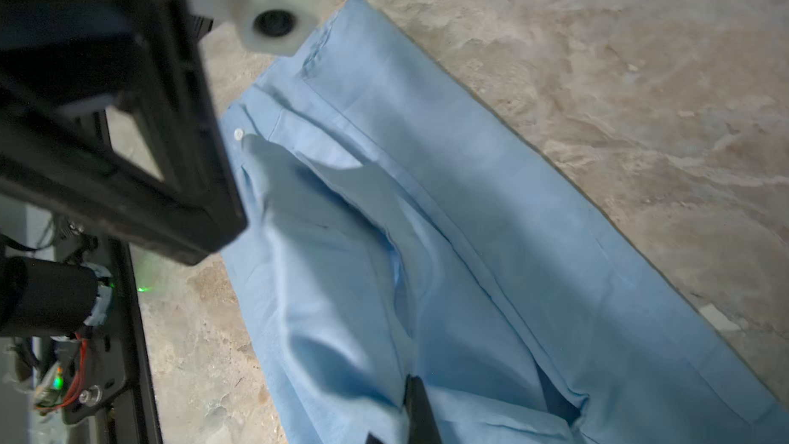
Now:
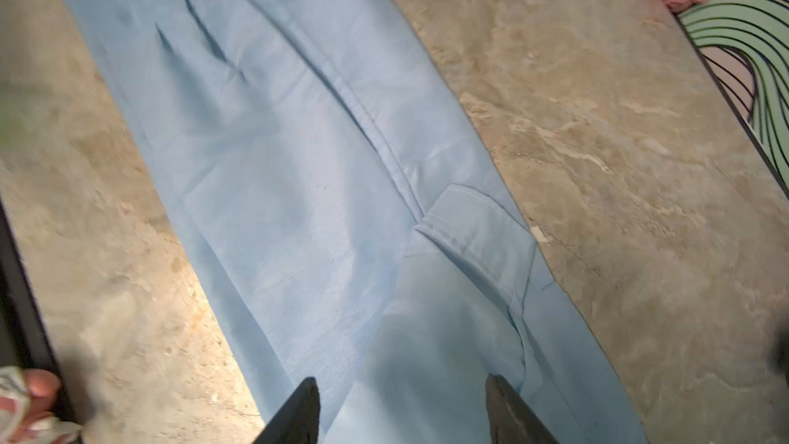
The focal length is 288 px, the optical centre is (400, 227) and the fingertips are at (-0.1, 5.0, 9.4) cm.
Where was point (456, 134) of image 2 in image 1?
[547, 196]
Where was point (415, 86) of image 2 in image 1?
[484, 153]
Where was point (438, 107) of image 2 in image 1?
[517, 169]
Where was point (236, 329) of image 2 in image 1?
out of view
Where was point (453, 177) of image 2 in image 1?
[553, 255]
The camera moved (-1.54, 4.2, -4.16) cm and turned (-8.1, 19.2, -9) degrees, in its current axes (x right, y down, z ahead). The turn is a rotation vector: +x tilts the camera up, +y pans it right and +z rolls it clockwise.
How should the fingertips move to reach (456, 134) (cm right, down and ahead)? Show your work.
Match in image 1: (547, 196)
Lens distortion: small, but non-square pixels can throw off triangulation
Estimated depth: about 27.0 cm
Right of the camera: about 5.2 cm
Down from the camera: about -8.2 cm
Offset = (right, down, depth) - fingertips = (5.2, -8.2, 27.0) - (-0.1, 5.0, 9.4) = (5.3, -13.2, 17.6) cm
Would closing now pinch that exact spot? no
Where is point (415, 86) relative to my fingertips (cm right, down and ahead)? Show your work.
Match in image 1: (484, 153)
Lens distortion: small, but non-square pixels can throw off triangulation
Estimated depth: about 27.3 cm
Right of the camera: about 1.4 cm
Down from the camera: about -12.5 cm
Offset = (right, down, depth) - fingertips = (1.4, -12.5, 27.3) - (-0.1, 5.0, 9.4) = (1.5, -17.5, 17.9) cm
Would closing now pinch that exact spot? no
